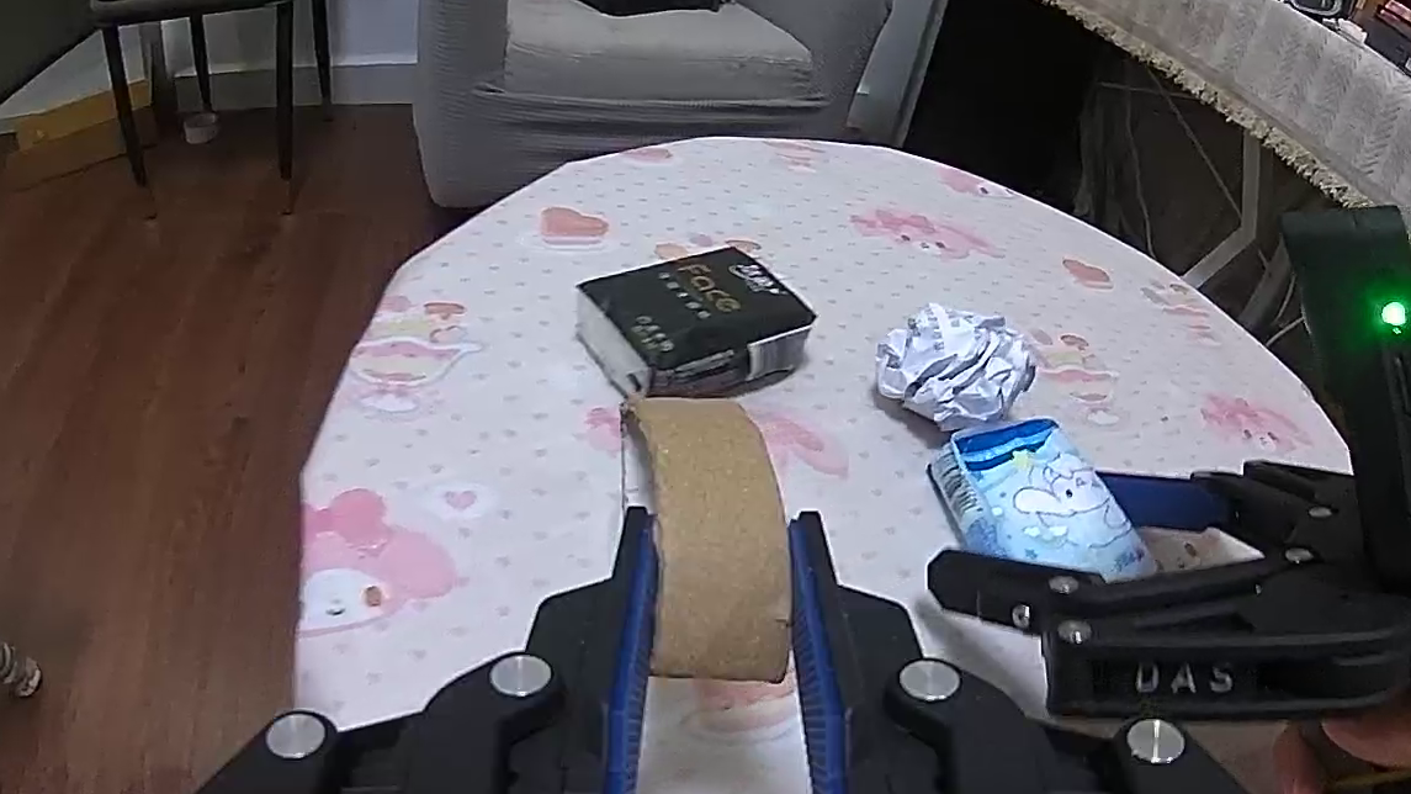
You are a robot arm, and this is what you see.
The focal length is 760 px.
Edge to edge, the brown cardboard tape core at (716, 501) spans 2.0 cm.
The depth of the brown cardboard tape core at (716, 501) is 11.7 cm.
